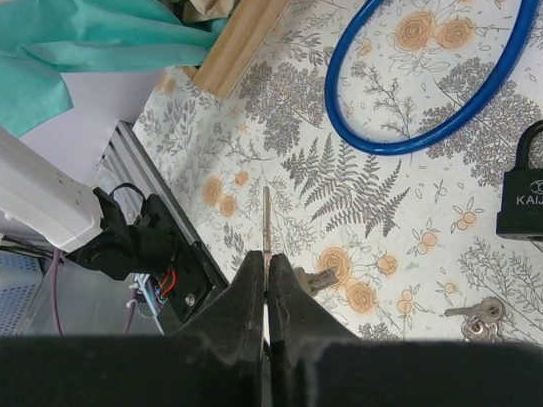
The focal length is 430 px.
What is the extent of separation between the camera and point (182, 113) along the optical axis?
25.46 inches

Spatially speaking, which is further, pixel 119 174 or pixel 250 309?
pixel 119 174

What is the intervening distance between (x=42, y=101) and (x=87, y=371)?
0.52 m

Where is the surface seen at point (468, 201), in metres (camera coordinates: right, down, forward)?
(0.159, -0.001, 0.347)

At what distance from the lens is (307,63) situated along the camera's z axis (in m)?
0.49

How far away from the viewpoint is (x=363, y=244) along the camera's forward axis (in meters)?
0.40

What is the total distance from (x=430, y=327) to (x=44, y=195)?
1.198 feet

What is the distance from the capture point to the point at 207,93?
0.61 m

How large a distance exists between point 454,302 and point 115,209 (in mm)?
385

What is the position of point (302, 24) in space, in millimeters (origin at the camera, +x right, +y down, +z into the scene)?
(36, -211, 510)

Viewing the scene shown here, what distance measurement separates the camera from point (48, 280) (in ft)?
2.82

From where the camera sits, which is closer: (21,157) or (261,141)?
(21,157)

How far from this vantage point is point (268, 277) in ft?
0.38

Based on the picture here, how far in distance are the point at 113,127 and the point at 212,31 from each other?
289mm

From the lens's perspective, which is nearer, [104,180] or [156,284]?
[156,284]

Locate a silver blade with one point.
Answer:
(267, 218)

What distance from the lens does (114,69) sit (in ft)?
1.64

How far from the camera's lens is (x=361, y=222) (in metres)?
0.41
